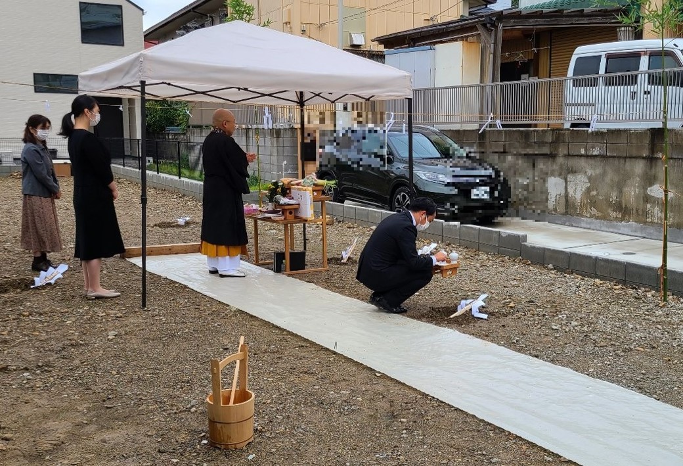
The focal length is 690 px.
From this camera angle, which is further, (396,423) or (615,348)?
(615,348)

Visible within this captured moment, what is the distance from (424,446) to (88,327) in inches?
129

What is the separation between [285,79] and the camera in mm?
6977

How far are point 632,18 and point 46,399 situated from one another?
19.5 feet

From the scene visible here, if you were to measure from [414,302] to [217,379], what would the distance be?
3487 mm

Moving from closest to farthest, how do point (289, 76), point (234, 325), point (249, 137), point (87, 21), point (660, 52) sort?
point (234, 325)
point (289, 76)
point (660, 52)
point (249, 137)
point (87, 21)

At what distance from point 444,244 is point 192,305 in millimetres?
4167

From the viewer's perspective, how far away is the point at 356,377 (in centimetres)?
473

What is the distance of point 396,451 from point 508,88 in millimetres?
10168

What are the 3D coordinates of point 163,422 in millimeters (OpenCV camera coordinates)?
(-1023, 1089, 3980)

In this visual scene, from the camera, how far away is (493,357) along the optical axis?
16.7ft

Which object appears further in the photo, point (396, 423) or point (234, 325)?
point (234, 325)

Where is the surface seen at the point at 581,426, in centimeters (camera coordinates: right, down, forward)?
(137, 110, 397)

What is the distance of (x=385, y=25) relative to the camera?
87.7 feet

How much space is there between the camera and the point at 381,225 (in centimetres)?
625

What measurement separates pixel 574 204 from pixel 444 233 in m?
2.50

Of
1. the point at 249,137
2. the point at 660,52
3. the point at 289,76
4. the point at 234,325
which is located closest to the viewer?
the point at 234,325

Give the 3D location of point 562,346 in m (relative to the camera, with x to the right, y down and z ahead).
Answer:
(1.73, 0.88, 5.43)

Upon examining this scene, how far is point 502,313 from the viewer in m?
6.29

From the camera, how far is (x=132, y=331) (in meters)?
5.66

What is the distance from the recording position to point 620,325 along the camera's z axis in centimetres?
596

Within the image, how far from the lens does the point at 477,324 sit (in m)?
5.98

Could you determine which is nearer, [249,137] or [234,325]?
[234,325]
